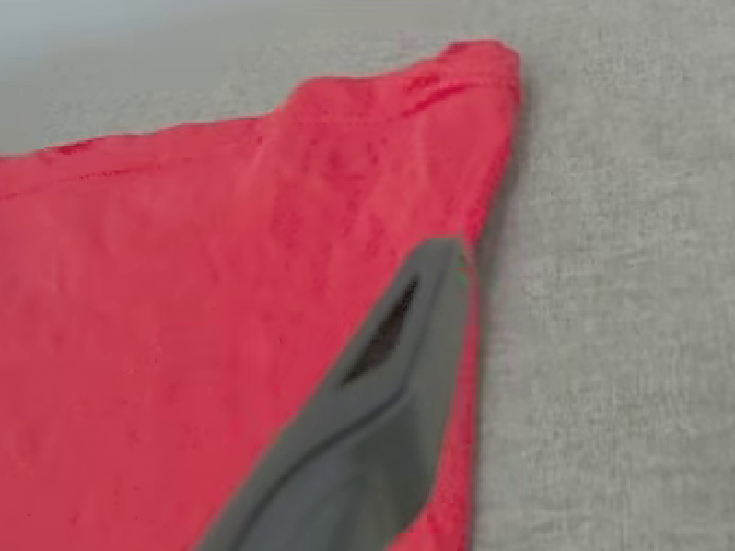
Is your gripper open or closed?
It looks closed.
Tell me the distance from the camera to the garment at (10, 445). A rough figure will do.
29 cm
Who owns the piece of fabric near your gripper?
I can't tell who owns it from this photo.
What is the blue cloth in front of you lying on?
The cloth is pinkish-red, not blue; it's on a grey surface.
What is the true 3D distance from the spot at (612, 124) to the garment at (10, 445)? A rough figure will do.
19 cm
